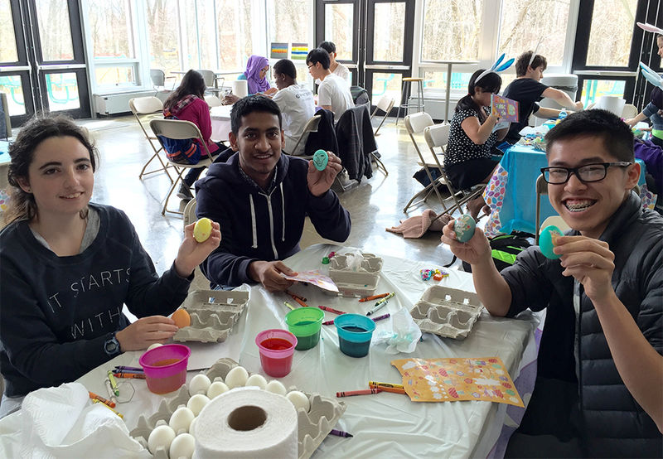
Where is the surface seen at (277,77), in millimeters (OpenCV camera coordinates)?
(-605, -1695, 5508)

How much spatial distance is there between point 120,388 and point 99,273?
45 centimetres

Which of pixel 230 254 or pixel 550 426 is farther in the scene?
pixel 230 254

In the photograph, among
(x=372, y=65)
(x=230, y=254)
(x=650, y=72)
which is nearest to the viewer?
(x=230, y=254)

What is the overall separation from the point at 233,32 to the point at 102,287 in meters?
11.4

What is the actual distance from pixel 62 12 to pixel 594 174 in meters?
10.1

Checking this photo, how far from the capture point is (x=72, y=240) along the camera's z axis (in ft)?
4.52

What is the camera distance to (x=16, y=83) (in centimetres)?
831

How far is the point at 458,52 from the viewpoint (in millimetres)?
9539

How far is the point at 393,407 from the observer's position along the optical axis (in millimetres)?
1030

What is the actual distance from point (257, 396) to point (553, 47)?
31.3 ft

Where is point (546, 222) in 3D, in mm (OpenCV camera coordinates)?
(807, -26, 1854)

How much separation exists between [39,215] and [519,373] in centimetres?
135

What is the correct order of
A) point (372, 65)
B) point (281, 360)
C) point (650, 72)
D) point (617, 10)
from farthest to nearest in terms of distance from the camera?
1. point (372, 65)
2. point (617, 10)
3. point (650, 72)
4. point (281, 360)

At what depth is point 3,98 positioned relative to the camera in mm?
3898

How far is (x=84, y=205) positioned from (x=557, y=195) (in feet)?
4.13

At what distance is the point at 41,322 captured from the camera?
4.09 feet

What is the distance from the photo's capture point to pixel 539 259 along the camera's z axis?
4.74 feet

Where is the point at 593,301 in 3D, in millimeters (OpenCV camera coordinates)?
(526, 145, 991)

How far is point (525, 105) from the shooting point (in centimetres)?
466

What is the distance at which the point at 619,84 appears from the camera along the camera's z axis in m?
8.36

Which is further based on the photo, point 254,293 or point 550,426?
point 254,293
